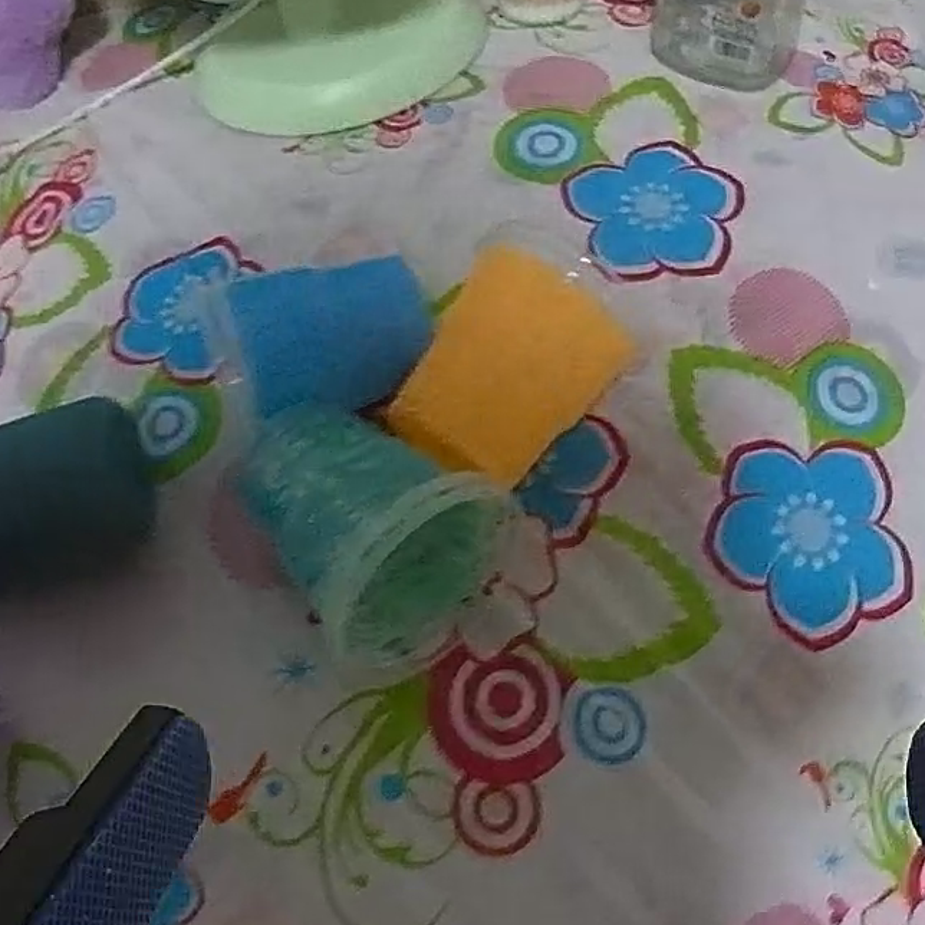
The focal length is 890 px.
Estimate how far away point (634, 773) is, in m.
0.284
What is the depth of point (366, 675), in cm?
30.1
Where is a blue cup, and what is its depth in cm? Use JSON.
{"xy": [321, 336], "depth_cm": 30.4}
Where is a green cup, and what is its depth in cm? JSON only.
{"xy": [378, 537], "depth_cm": 25.0}
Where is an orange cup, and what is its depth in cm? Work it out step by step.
Pixel: (514, 379)
Edge pixels: (437, 323), (578, 420)
Size in the image = √((578 − 437)² + (420 − 323)²) = 171 px
Real size ≈ 6.0 cm
Distance = focal length × real size ÷ size in the image = 890 × 6.0 ÷ 171 = 31.2 cm
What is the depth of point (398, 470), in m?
0.269
